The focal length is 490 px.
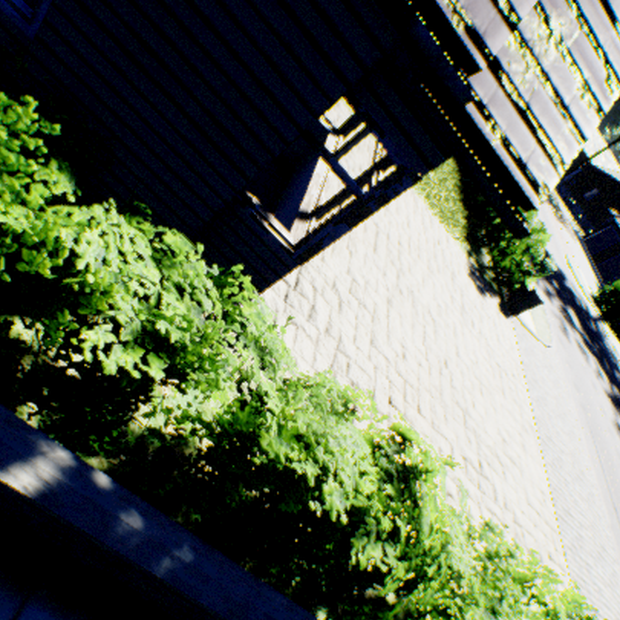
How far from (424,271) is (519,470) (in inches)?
192

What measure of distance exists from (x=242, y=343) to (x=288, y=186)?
19.1ft

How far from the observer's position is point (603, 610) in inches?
406

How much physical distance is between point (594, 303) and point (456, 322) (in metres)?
28.9

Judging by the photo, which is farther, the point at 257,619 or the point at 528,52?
the point at 528,52

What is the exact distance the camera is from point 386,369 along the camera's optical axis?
27.2 feet

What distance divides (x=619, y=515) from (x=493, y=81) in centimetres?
1529

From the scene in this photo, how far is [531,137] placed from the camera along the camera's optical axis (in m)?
4.29

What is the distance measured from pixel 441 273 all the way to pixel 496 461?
511 centimetres

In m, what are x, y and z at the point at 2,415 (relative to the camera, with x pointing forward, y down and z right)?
(2.58, 0.60, -1.76)

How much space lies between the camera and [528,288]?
16.7 meters

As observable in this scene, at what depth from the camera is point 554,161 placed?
14.5ft

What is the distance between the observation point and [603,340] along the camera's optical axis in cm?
3091

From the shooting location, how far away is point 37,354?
9.38 ft

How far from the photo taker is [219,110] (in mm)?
4222

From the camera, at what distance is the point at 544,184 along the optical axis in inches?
172

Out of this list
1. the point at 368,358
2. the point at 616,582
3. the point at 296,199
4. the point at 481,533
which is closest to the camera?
the point at 481,533

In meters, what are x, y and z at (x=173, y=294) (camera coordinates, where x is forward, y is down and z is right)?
(2.79, -0.08, -0.80)

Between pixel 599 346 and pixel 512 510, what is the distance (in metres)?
22.5

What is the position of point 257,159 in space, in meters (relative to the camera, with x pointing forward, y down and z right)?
(4.43, -1.32, -0.49)

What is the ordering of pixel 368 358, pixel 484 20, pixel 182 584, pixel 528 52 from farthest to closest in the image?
pixel 368 358, pixel 528 52, pixel 484 20, pixel 182 584

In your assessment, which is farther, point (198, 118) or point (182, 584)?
point (198, 118)

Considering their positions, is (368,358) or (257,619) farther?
(368,358)
